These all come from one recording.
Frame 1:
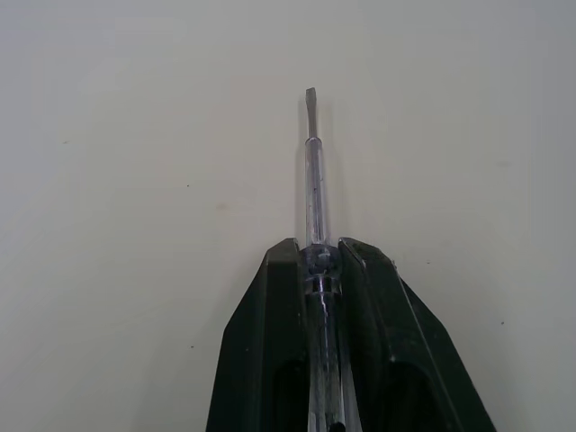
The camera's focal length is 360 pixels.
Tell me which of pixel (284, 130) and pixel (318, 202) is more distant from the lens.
Pixel (284, 130).
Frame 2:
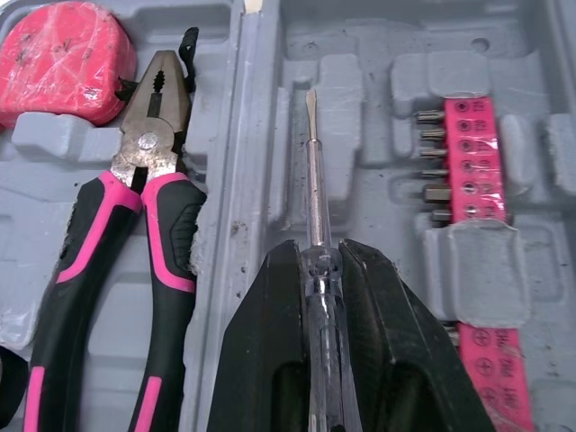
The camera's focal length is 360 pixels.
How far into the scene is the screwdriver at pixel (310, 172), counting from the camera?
4.4 in.
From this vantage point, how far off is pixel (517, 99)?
5.1 in.
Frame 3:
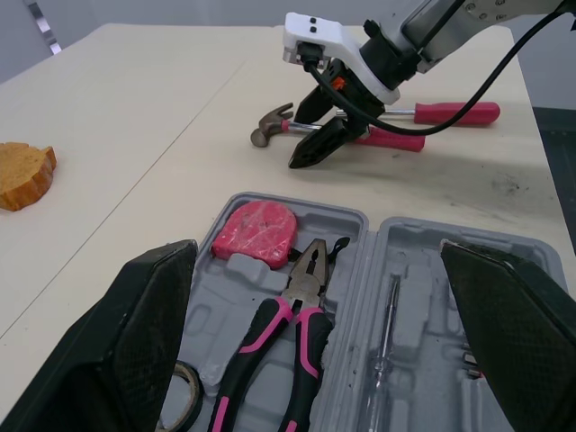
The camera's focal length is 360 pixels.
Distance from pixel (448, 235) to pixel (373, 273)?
2.6 in.
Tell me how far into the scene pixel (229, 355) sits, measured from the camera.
8.6 in.
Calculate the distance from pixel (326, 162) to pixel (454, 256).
10.7 in.
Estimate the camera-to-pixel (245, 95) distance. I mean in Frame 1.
5.3 in.
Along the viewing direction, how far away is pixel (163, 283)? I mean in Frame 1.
3.9 in.
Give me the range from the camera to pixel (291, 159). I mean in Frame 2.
5.0 in.
